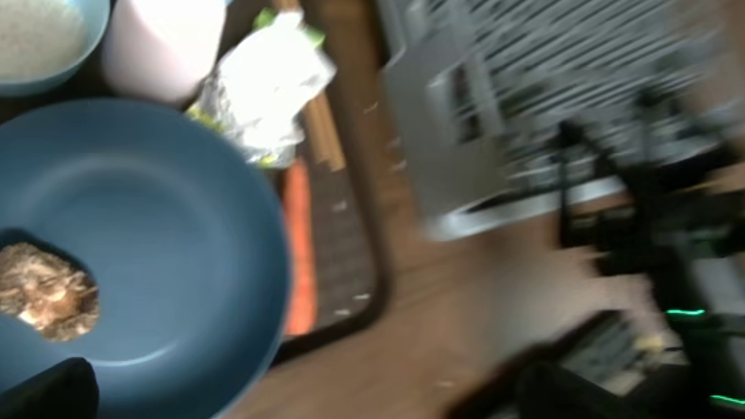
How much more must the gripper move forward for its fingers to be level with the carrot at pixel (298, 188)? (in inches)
Still 10.6 in.
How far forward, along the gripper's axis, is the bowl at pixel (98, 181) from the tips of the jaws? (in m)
Something like 0.207 m.
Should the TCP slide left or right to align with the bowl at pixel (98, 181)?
It's left for the bowl at pixel (98, 181).
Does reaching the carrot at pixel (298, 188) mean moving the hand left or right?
Left, that's it.
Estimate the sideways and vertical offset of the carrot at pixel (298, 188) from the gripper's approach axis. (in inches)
It's 0.4 in left and 2.4 in down in the gripper's frame.
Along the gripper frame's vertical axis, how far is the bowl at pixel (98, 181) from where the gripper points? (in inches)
For the arm to point straight at the bowl at pixel (98, 181), its up/down shift in the gripper's frame is 1.2 in down.
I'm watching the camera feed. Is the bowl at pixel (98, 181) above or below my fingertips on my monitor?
The bowl at pixel (98, 181) appears above the fingertips in the camera image.
